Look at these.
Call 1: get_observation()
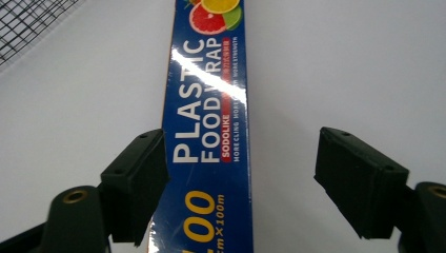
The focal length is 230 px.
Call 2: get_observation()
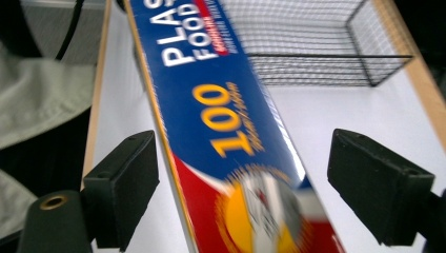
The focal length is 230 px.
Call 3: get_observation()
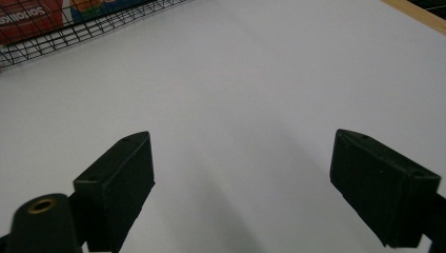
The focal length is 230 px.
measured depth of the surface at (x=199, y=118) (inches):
8.0
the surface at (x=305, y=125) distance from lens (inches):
8.0
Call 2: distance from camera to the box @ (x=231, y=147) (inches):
4.8
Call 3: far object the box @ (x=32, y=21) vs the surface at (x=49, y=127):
box @ (x=32, y=21)
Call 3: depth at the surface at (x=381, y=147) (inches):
3.1
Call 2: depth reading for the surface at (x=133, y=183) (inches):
2.9
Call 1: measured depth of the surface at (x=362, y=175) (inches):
2.7
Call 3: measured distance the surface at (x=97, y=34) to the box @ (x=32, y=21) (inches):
2.7
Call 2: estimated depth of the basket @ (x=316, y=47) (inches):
15.8
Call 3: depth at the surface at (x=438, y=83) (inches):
9.3
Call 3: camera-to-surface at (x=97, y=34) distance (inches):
10.1
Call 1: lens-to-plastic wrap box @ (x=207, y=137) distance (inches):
5.1
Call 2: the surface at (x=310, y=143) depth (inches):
12.9
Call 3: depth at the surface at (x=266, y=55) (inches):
9.8
